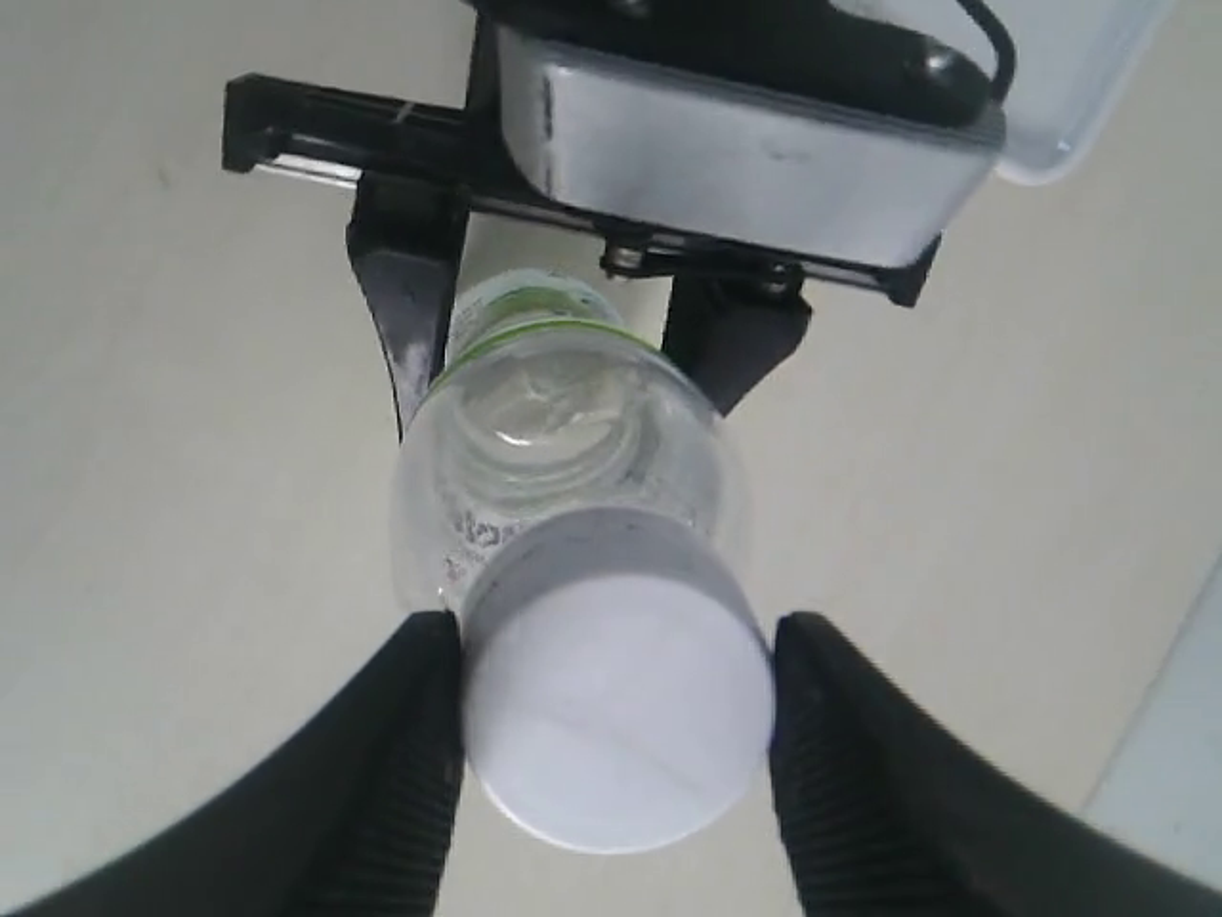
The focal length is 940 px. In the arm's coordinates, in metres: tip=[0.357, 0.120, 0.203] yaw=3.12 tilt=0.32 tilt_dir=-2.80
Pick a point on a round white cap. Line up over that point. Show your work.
Round white cap: at (617, 702)
Going straight down, the gripper lands at: (410, 361)
Error right in the image ~ -0.006 m (measured in the arm's xy plane; from this camera angle, the point appears right of the landing spot)
Error up in the image ~ 0.009 m (measured in the arm's xy plane; from this camera angle, the point appears below the landing spot)
Image right, in the arm's axes = (cos(yaw), sin(yaw)) = (cos(3.12), sin(3.12)) = (-1.000, 0.022)
Image up, in the arm's axes = (-sin(yaw), cos(yaw)) = (-0.022, -1.000)
Move = error right * image right + error up * image up = -0.006 * (-1.000, 0.022) + 0.009 * (-0.022, -1.000) = (0.006, -0.009) m
New position = tip + move = (0.357, 0.120) + (0.006, -0.009) = (0.363, 0.111) m
Distance to move = sqrt(0.006**2 + (-0.009)**2) = 0.011 m
Lined up before moving (within 0.02 m)? 0.011 < 0.02, so yes
